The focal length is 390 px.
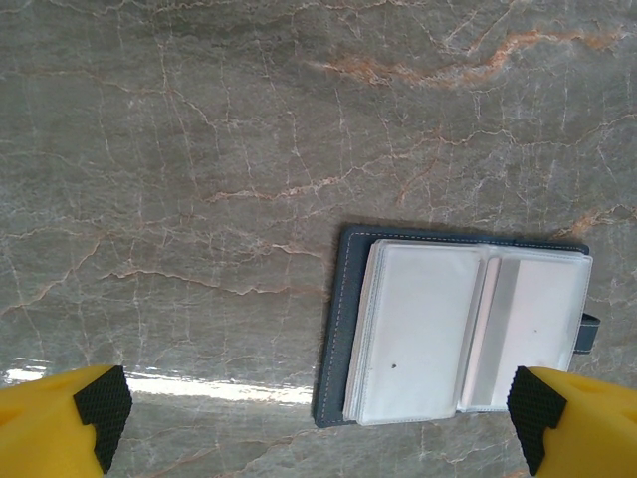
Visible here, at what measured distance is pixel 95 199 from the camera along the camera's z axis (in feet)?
0.488

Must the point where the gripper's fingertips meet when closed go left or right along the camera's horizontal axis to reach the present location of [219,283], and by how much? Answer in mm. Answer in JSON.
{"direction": "left", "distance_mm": 42}

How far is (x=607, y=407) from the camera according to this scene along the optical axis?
6.9 centimetres

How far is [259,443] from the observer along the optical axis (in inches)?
7.59

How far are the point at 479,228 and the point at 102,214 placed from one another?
17.9 centimetres

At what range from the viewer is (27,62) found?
13.3cm

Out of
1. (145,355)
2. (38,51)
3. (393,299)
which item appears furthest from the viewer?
(393,299)

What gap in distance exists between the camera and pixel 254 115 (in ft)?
0.525

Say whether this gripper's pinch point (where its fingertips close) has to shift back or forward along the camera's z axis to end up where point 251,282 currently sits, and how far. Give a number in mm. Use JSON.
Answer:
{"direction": "forward", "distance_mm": 81}

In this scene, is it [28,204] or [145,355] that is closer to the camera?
[28,204]

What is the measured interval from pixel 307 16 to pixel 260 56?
2.6cm

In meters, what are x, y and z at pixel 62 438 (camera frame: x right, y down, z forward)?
(-0.046, 0.036, 0.071)

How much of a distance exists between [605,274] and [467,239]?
0.114 metres

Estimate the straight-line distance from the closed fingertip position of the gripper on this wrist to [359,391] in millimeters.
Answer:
112

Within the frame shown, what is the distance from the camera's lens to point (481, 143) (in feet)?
0.645

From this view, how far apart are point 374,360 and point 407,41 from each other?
14.9 cm

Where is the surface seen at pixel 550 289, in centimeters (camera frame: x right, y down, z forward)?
(13.1, 2.7, 21.4)

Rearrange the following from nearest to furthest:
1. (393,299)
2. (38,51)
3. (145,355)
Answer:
(38,51)
(145,355)
(393,299)

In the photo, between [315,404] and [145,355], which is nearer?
[145,355]

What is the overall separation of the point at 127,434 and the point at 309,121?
0.158 m

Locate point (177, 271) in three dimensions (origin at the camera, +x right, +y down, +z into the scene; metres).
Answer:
(-0.057, 0.013, 0.164)

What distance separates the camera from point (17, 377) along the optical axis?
15.3cm

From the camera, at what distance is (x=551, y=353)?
0.740 feet

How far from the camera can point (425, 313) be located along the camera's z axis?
0.640 feet

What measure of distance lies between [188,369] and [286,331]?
0.047m

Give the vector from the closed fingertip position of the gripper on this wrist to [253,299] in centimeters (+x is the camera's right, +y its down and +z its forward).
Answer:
(-2.8, -0.8, 8.3)

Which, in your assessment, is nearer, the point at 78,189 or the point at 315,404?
the point at 78,189
